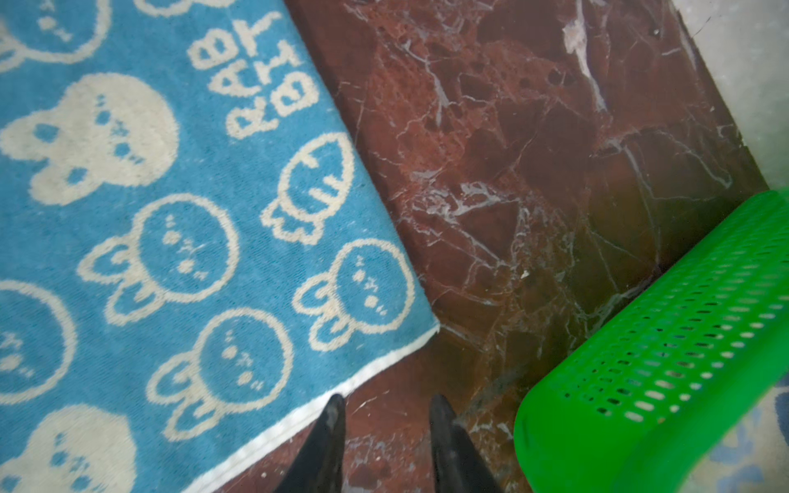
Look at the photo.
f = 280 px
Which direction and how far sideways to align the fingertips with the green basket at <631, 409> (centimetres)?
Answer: Around 11.3 centimetres to the right.
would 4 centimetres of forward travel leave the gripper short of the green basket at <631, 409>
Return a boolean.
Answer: False
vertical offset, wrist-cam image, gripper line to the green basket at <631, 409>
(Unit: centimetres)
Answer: Just 3.0 centimetres down.
